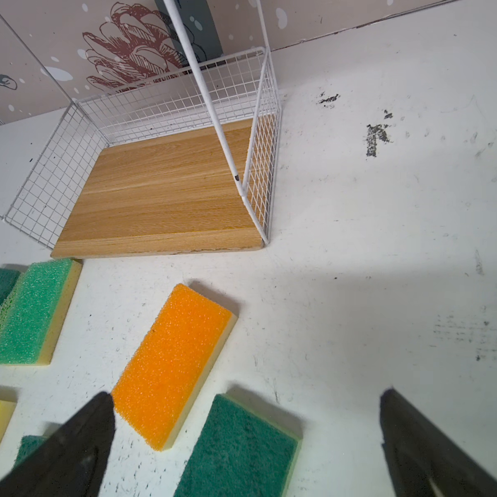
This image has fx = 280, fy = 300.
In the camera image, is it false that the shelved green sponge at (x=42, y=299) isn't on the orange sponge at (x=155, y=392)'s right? no
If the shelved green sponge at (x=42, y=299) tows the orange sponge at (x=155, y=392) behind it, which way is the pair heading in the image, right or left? left
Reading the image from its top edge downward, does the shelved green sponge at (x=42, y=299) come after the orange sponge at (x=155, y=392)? no
